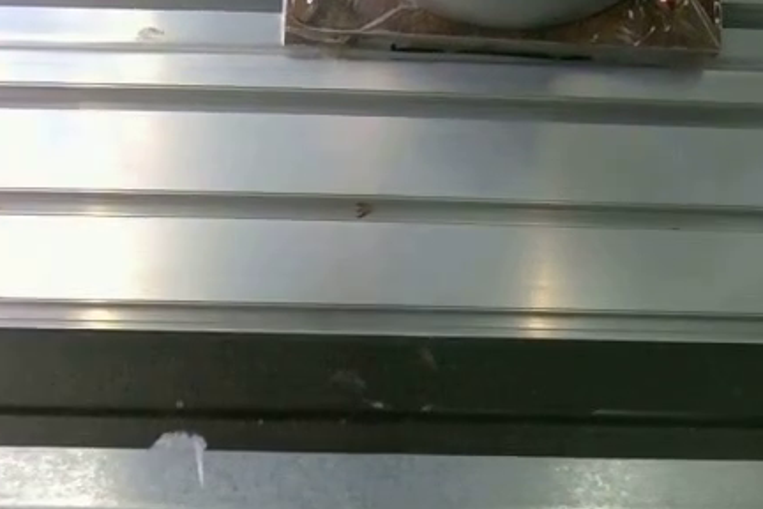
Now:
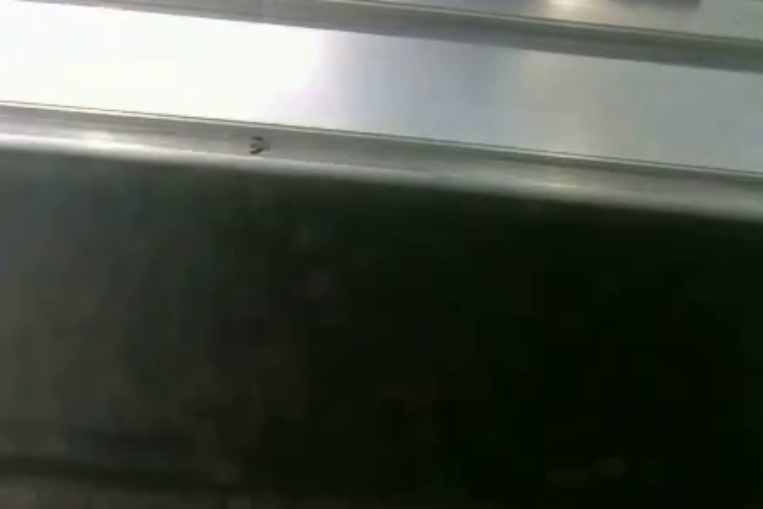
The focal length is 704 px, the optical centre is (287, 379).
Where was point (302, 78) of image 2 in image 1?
[391, 158]
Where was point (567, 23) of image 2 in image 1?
[600, 100]
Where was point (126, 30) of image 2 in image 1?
[248, 129]
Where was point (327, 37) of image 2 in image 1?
[404, 123]
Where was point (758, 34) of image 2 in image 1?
[750, 98]
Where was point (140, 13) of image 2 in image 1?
[258, 114]
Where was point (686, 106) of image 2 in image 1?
[697, 160]
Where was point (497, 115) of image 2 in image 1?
[548, 177]
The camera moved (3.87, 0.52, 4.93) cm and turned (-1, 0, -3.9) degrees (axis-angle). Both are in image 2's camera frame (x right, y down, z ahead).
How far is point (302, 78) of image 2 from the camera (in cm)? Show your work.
Match in image 1: (391, 158)
Lens distortion: small
Corrected for the turn = (391, 158) rotated by (1, 0, 3.9) degrees = (407, 152)
Parallax in x = 407 − 302 = 105 px
Pixels from centre = 407 − 287 = 120 px
Depth = (focal length × move right − pixels from centre × move ahead) / parallax = (704 × 3.87 − 120 × 4.93) / 105 = (2724.48 − 591.6) / 105 = 2132.88 / 105 = 20.3 cm
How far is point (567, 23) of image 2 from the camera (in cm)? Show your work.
Match in image 1: (600, 100)
Lens distortion: small
Corrected for the turn = (600, 100) rotated by (1, 0, 3.9) degrees = (621, 108)
Parallax in y = 108 − 23 = 85 px
Pixels from centre = 108 − 379 = -271 px
Depth = (focal length × move down − pixels from centre × move ahead) / parallax = (704 × 0.52 − (-271) × 4.93) / 85 = (366.08 − (-1336.03)) / 85 = 1702.11 / 85 = 20.0 cm
